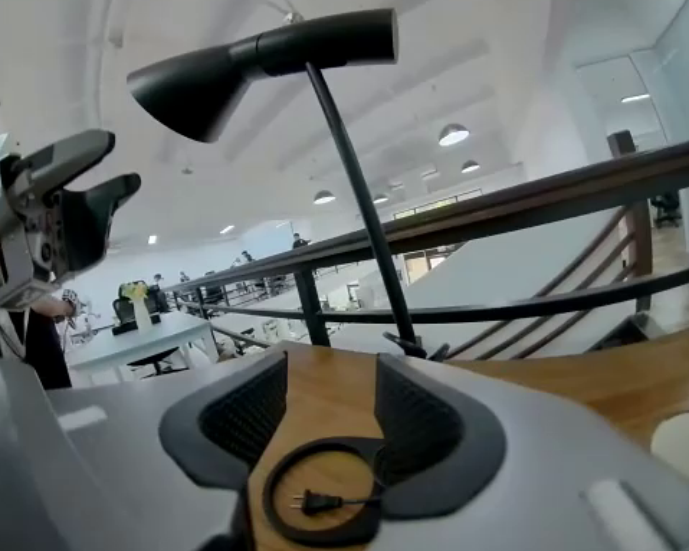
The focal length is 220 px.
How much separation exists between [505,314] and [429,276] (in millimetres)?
1688

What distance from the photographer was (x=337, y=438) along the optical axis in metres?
0.283

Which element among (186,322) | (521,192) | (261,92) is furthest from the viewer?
(261,92)

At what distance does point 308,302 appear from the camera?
2.477 ft

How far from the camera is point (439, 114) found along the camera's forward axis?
12.367 ft

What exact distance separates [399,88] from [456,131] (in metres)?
1.451

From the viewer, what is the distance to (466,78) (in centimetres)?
280.3

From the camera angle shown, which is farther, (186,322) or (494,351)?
(494,351)

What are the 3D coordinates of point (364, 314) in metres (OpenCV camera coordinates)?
(0.060, 0.116, 0.647)

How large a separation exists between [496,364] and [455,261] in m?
1.719

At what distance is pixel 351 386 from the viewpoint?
0.431 m

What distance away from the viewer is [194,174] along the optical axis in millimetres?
3716

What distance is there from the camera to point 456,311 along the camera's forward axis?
18.72 inches

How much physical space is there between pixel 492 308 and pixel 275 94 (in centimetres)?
411.9

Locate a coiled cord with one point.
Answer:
(312,498)

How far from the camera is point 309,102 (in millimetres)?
3216

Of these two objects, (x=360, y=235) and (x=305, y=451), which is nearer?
(x=305, y=451)

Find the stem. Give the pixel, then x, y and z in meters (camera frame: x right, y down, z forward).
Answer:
[368, 217], at (0.018, -0.041, 0.153)

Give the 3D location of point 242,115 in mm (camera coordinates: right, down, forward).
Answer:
(-1803, -2821, 3012)
